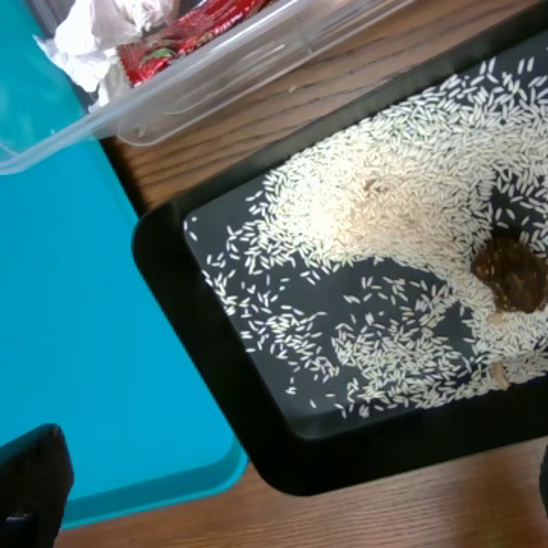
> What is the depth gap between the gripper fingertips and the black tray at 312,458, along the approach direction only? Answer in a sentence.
In the pointing direction, the distance still to close between the jaws and the black tray at 312,458 is 6.4 in.
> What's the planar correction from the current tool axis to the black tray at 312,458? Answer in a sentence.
Aligning the claw with the black tray at 312,458 in the gripper's frame takes 0.2 in right and 6.5 in down.
